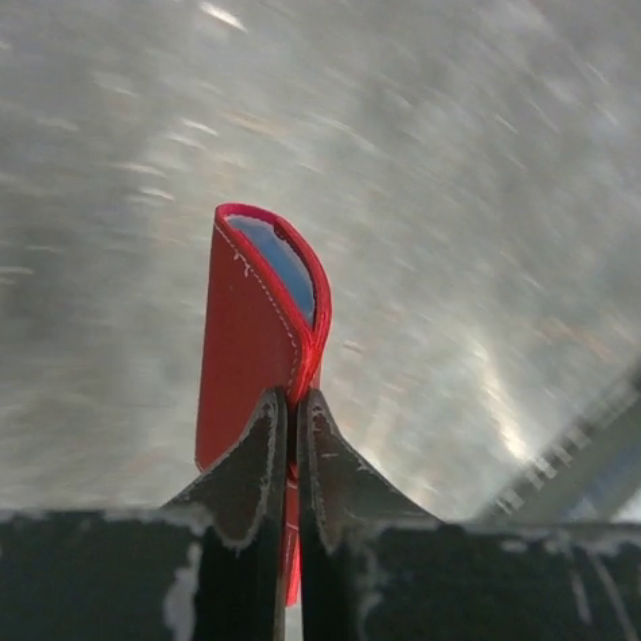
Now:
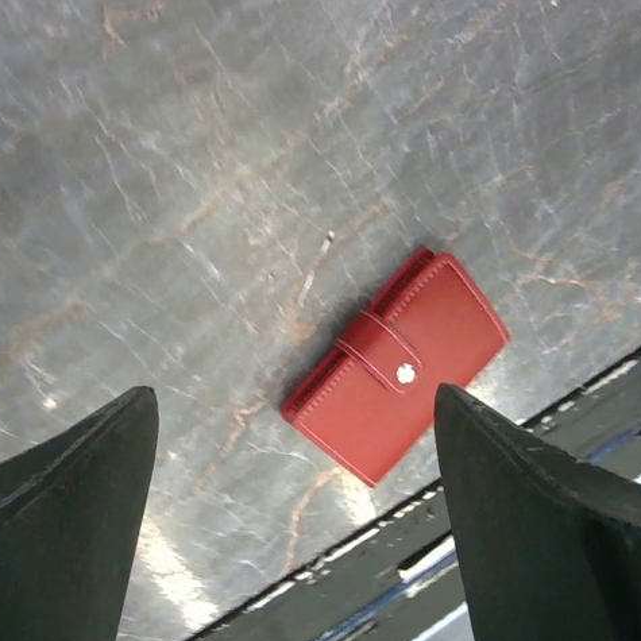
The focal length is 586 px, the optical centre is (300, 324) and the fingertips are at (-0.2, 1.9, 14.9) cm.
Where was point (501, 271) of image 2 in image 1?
[500, 340]
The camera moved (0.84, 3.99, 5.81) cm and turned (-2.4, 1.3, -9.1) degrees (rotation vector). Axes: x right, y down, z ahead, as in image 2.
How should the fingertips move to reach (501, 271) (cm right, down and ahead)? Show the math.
Match in image 1: (500, 340)
Lens distortion: small
Without the rotation = (500, 340) rotated by (2.4, -1.3, 9.1) degrees = (482, 346)
Shift in y = 346 − 271 = 75 px
Pixels from centre = 346 − 324 = 22 px
Depth = (focal length × move down − pixels from centre × move ahead) ÷ shift = (586 × 3.99 − 22 × 5.81) ÷ 75 = (2338.14 − 127.82) ÷ 75 = 2210.32 ÷ 75 = 29.5 cm
Right of the camera = (x − centre x) × depth ÷ focal length = (501 − 300) × 29.5 ÷ 586 = 10.1 cm
Down from the camera = (y − centre y) × depth ÷ focal length = (271 − 324) × 29.5 ÷ 586 = -2.7 cm
Offset = (right, down, depth) − fingertips = (10.1, -2.7, 29.5) − (-0.2, 1.9, 14.9) = (10.3, -4.6, 14.6) cm
Is that point where the fingertips would close? no
